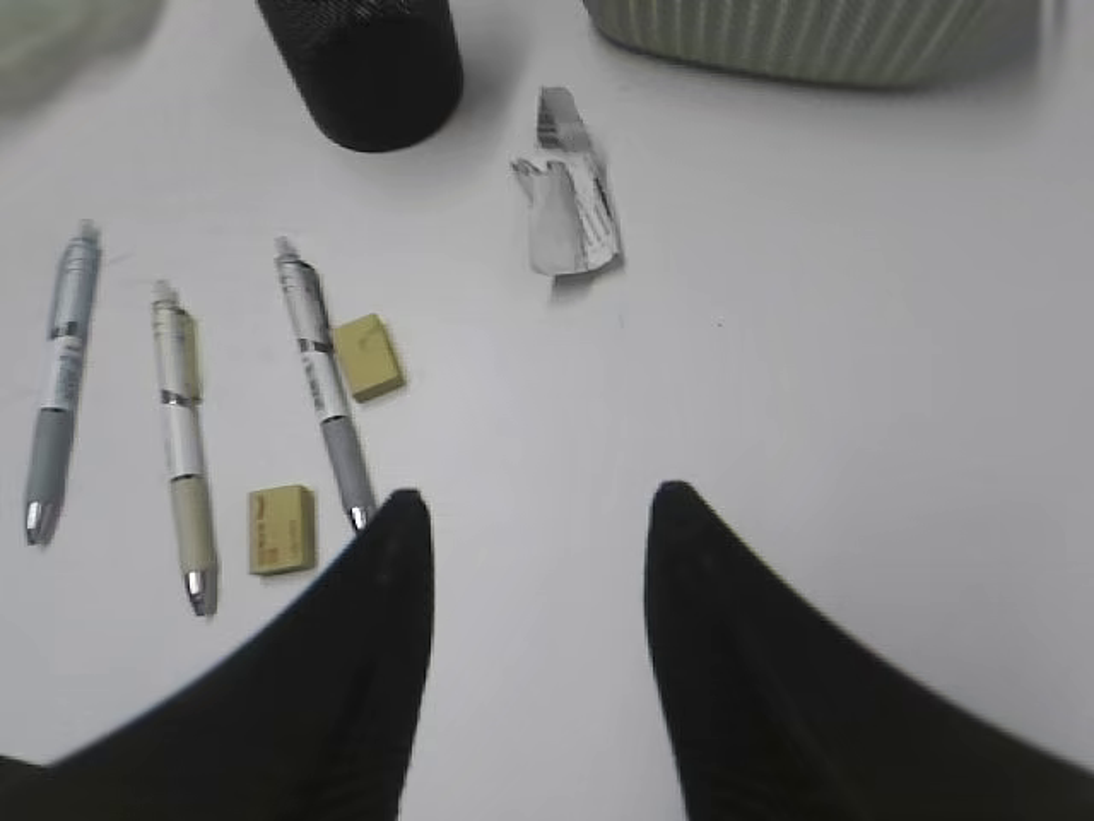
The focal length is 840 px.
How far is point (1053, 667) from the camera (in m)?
0.282
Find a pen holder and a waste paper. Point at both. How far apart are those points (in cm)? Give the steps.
Pen holder: pixel (361, 60), depth ~ 34.1 cm
Waste paper: pixel (568, 207), depth ~ 35.5 cm
Gap across the image ~ 10.1 cm
Depth gap = 35.5 - 34.1 = 1.4 cm
Total distance = sqrt(gap across the image**2 + depth gap**2) = sqrt(10.1**2 + 1.4**2) = 10.2 cm
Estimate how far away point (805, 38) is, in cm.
35.3
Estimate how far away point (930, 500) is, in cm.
30.5
